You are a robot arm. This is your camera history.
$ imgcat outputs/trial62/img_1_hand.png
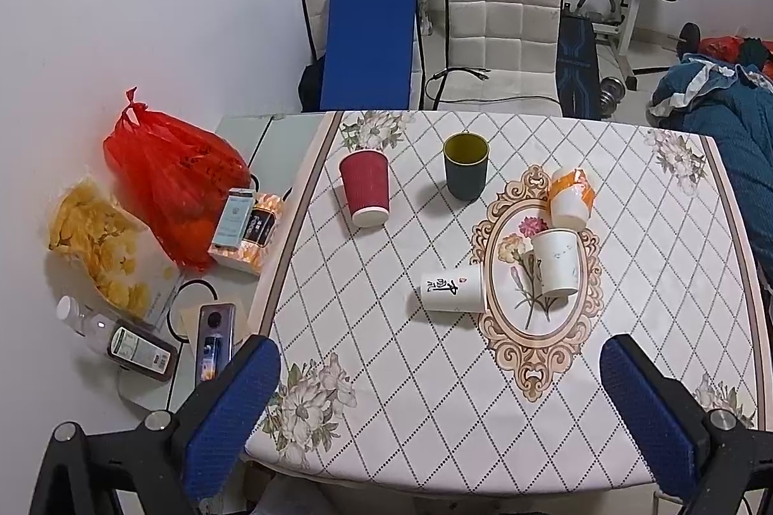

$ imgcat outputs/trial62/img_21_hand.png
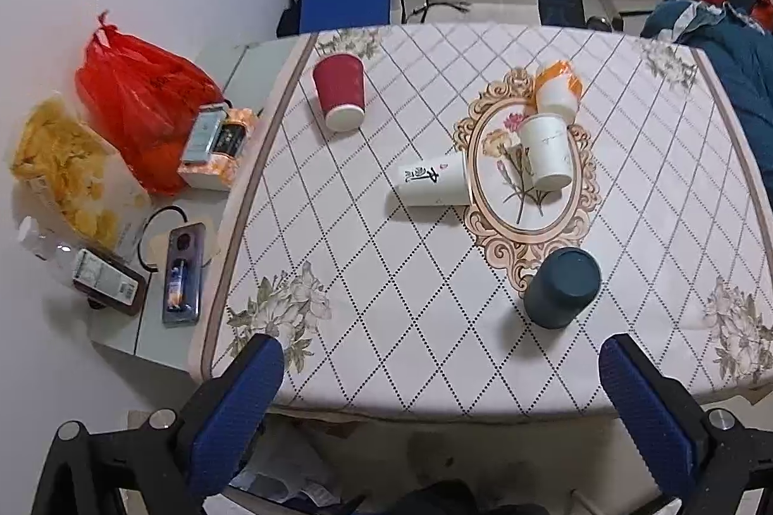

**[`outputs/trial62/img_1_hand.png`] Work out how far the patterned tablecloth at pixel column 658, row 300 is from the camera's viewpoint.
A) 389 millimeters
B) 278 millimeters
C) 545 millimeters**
C)

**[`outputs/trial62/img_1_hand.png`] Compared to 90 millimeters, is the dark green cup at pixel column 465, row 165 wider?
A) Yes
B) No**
B)

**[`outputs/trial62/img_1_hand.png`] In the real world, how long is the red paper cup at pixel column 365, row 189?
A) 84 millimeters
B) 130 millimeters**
B)

